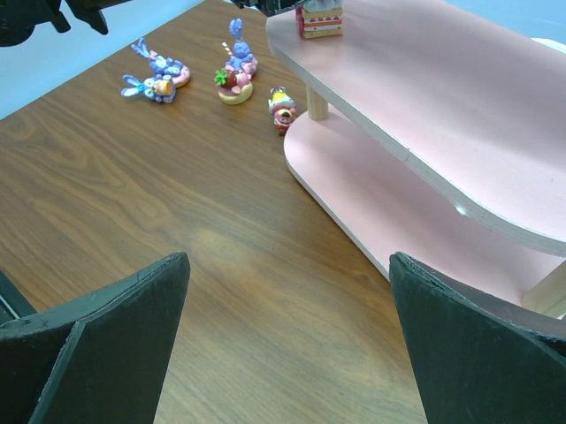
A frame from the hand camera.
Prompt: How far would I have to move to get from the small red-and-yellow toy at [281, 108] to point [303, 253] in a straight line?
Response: 24.0 centimetres

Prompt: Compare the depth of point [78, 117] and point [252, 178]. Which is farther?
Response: point [78, 117]

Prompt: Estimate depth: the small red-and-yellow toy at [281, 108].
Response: 53.0 centimetres

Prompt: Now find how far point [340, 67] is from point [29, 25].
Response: 22.8 centimetres

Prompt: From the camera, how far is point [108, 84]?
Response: 66.7 centimetres

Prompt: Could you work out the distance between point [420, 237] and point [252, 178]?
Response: 23.7 centimetres

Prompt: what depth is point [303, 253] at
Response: 41.6 centimetres

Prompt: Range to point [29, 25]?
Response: 23.2 centimetres

